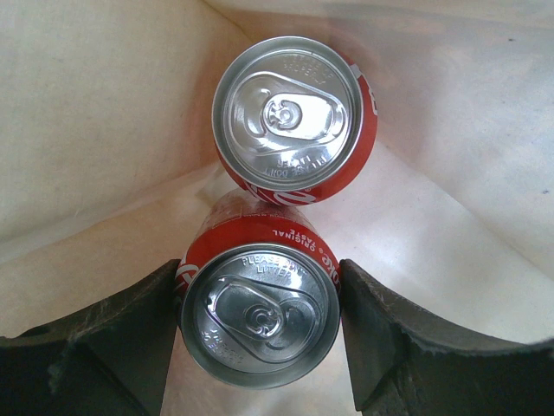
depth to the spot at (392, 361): 76mm
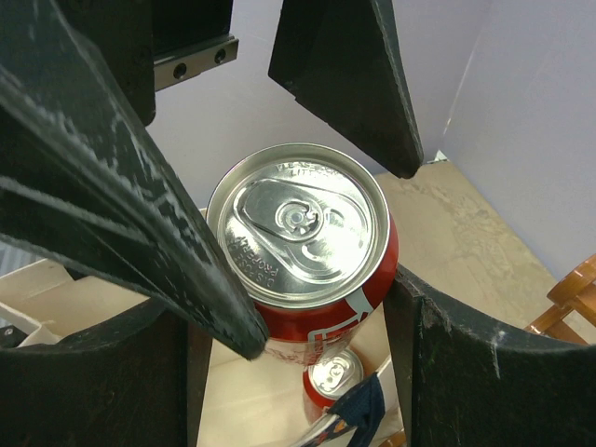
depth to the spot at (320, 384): 355mm
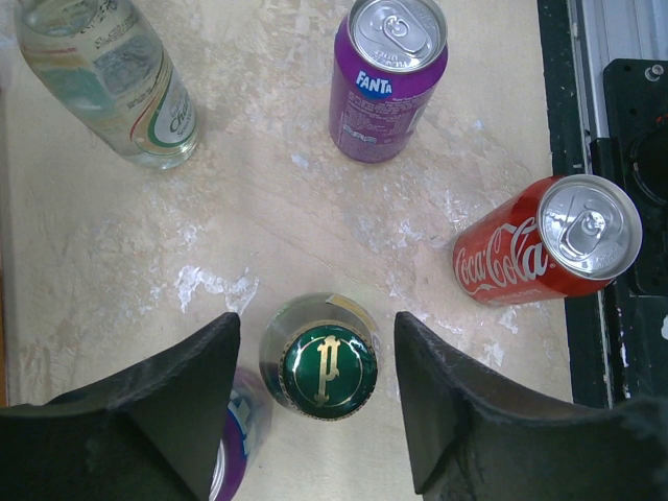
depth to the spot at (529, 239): 205mm
